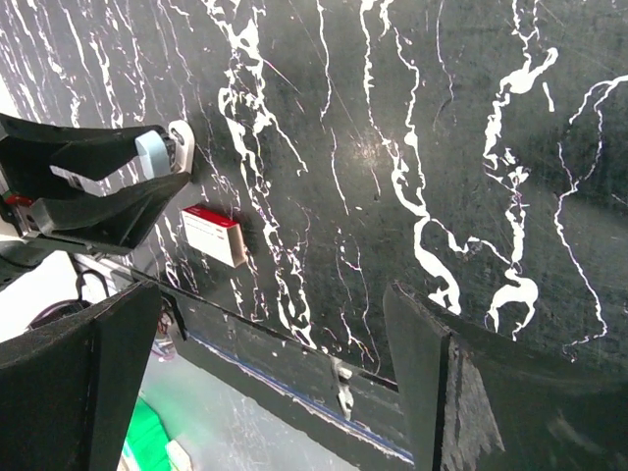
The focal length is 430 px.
Prompt: How far is the spot at pixel 189,292 from the stapler seen at 154,152? Answer in a sentence.
Response: The distance is about 0.213 m.

Prompt: Pick the farther one: the spot at pixel 162,361 or the stapler seen at 154,152. Answer in a sentence.
Response: The spot at pixel 162,361 is further away.

Prompt: How far off is the spot at pixel 162,361 from the spot at pixel 264,217? Tell me briefly.
Response: Just about 0.478 m.

Prompt: Estimate how far the spot at pixel 366,112 lies from the spot at pixel 214,151 in the physical scene. Tell me briefly.
Response: Looks like 0.154 m.

